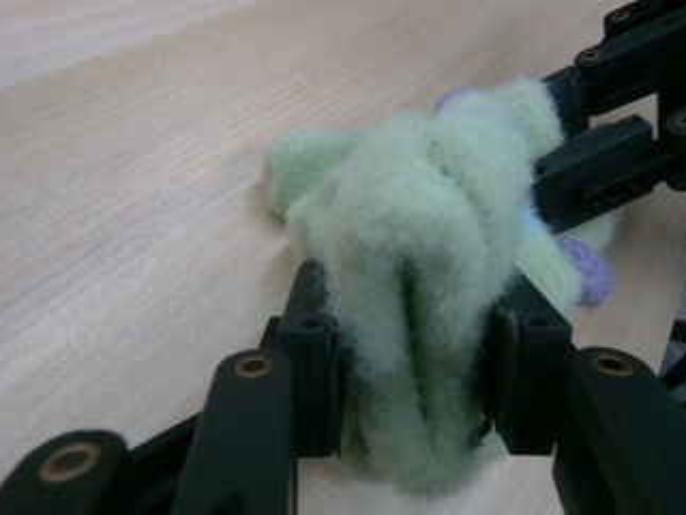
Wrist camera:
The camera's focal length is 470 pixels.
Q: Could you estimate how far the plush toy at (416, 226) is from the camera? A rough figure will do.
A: 7 cm
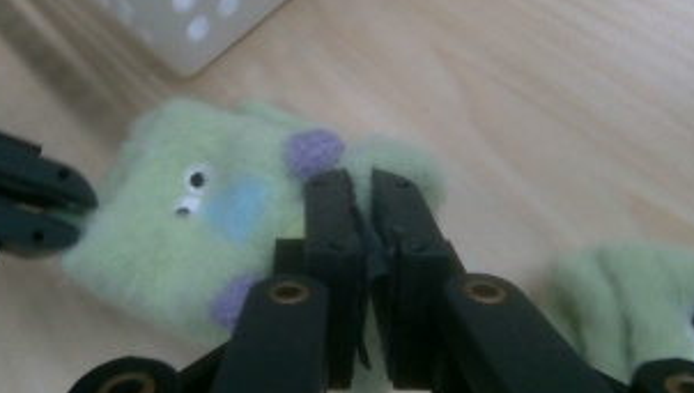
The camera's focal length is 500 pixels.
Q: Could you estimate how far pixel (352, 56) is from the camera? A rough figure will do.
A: 19 cm
